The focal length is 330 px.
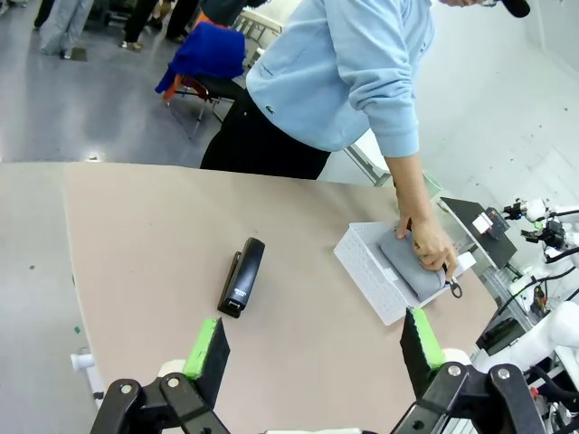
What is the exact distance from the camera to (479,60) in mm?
2396

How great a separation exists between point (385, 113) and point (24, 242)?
1382 millimetres

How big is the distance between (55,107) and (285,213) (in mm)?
2006

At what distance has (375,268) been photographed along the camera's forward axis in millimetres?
602

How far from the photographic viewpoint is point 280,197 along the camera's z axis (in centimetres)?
71.7

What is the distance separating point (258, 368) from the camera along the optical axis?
1.287ft

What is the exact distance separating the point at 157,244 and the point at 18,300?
0.94m

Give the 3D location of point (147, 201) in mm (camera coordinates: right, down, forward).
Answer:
(-228, -33, 491)

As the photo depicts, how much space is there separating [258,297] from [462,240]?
6.137ft

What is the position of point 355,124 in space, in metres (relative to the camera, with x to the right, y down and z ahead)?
(0.172, -0.256, 0.824)

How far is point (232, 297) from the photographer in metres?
0.41

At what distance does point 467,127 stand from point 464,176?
0.52m

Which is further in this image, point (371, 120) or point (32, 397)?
point (32, 397)

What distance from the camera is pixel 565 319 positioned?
2.162 ft

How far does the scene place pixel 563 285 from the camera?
79.48 inches

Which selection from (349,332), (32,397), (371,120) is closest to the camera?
(349,332)

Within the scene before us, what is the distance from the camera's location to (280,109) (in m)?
0.77

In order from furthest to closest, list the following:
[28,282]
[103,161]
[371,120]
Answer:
[103,161]
[28,282]
[371,120]

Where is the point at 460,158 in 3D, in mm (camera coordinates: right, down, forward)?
(1749, -644, 2995)

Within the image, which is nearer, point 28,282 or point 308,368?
point 308,368

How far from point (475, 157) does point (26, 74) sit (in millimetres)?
4075

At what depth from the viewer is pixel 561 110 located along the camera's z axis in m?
2.19
